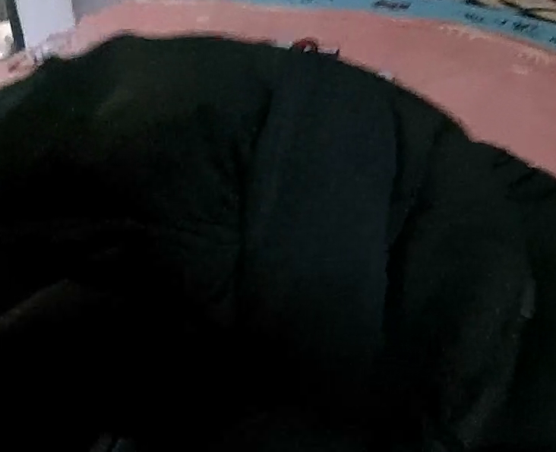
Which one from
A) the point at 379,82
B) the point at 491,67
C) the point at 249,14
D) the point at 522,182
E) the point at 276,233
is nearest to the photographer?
the point at 276,233

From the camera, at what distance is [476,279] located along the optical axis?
0.572 feet

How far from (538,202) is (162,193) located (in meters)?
0.21

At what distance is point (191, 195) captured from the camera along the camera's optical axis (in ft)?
0.61

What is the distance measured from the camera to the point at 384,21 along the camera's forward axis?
0.83m

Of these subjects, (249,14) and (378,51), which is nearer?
(378,51)

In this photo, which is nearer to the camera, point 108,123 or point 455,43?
point 108,123

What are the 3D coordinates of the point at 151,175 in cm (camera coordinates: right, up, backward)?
(-5.1, 2.2, -18.7)

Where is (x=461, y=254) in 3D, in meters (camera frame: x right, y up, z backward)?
(0.074, -0.009, -0.180)

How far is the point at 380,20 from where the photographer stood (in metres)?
0.83

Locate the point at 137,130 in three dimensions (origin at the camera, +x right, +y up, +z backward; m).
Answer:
(-0.058, 0.041, -0.187)

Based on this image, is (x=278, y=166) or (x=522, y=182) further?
(x=522, y=182)

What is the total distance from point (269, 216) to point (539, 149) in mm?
442

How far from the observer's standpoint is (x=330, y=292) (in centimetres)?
17.5

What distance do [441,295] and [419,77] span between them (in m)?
0.52

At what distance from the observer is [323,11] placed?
87.1 cm

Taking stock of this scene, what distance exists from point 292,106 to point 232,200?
47 mm

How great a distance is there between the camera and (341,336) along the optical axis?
0.564ft

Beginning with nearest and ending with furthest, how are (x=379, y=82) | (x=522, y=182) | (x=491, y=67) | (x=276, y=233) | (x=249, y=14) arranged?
(x=276, y=233) < (x=379, y=82) < (x=522, y=182) < (x=491, y=67) < (x=249, y=14)

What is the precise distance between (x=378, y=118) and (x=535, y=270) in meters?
0.11

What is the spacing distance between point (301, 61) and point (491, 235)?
11.3 cm

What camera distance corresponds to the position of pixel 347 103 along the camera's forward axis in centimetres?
19.9

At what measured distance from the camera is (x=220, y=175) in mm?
186
